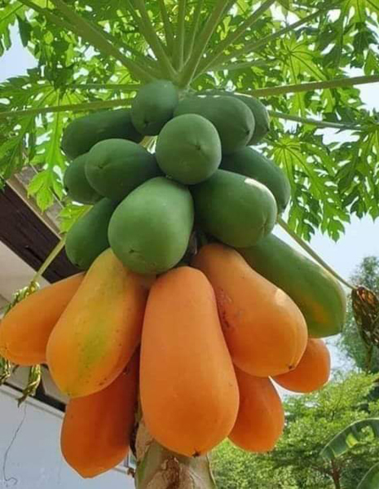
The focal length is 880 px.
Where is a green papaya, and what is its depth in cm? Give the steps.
Location: (301, 284)
Opposite edges: (258, 243), (342, 324)
Apparent size = √((342 - 258)² + (324 - 243)²) = 117 px
True size ≈ 18.9 cm
Depth = focal length × true size / apparent size = 880 × 18.9 / 117 = 142.2 cm
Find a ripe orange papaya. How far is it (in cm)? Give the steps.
Location: (185, 366)
Opposite edges: (177, 268), (193, 454)
Apparent size = √((193 - 177)² + (454 - 268)²) = 187 px
True size ≈ 25.0 cm
Depth = focal length × true size / apparent size = 880 × 25.0 / 187 = 117.6 cm
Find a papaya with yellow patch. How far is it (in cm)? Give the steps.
Location: (99, 328)
Opposite edges: (69, 395), (125, 268)
Apparent size = √((125 - 69)² + (395 - 268)²) = 139 px
True size ≈ 19.8 cm
Depth = focal length × true size / apparent size = 880 × 19.8 / 139 = 125.4 cm
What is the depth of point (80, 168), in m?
1.56
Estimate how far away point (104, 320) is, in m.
1.25
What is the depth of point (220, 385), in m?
1.17
